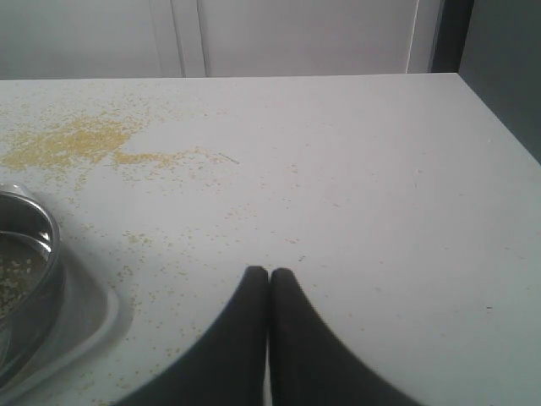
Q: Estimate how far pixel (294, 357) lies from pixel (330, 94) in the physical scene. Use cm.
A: 58.4cm
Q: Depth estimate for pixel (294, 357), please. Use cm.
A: 7.3cm
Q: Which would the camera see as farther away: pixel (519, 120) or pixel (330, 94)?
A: pixel (330, 94)
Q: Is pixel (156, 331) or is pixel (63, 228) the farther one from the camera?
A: pixel (63, 228)
